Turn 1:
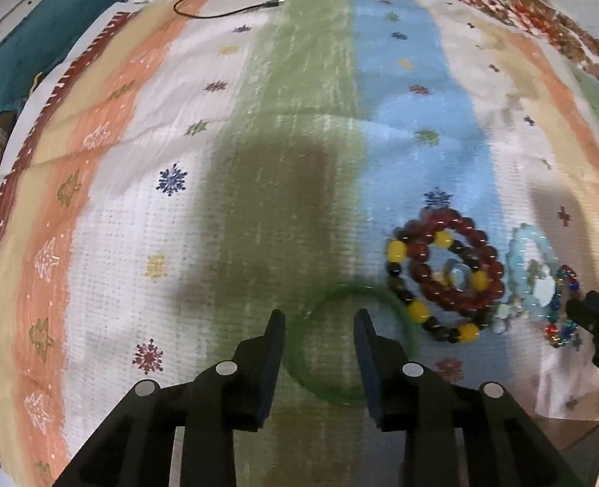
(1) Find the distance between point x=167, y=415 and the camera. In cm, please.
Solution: Around 6.4 centimetres.
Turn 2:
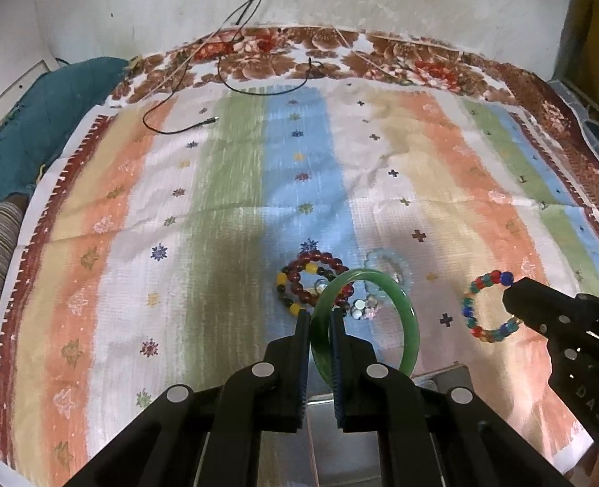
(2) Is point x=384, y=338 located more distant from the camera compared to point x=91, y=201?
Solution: No.
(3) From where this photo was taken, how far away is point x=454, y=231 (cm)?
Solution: Around 33.5 centimetres.
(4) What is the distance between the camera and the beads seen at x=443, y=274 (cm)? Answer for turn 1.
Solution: Around 15.9 centimetres.
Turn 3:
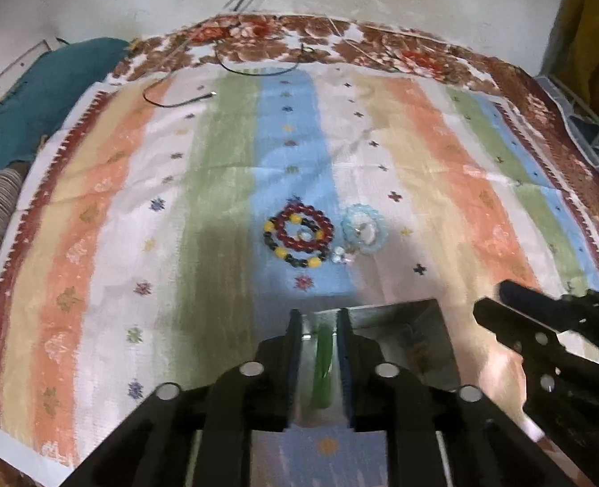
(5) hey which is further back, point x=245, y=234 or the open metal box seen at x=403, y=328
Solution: Point x=245, y=234.
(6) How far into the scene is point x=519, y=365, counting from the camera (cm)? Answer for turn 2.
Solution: Around 22.5 centimetres.
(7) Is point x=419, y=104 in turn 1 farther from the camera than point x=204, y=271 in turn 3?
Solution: No.
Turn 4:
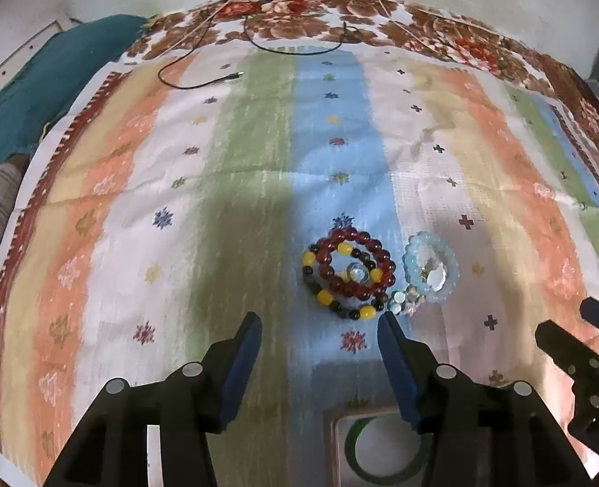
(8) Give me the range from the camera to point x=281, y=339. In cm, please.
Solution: Around 21.5 centimetres.
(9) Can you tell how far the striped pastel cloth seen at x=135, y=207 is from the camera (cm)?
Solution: Around 27.4 centimetres.
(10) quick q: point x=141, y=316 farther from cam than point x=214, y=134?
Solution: No.
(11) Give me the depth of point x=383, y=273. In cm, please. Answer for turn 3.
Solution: Around 30.9 centimetres.
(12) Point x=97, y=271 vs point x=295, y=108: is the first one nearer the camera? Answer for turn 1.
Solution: Yes.
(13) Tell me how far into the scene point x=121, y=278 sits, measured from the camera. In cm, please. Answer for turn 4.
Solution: Around 23.4 centimetres.
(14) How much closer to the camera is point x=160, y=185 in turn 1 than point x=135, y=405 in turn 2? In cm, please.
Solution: 3.3 centimetres.
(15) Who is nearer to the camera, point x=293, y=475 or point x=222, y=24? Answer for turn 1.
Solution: Point x=293, y=475.
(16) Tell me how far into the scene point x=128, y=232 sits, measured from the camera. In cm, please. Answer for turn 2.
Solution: Around 33.4 centimetres.
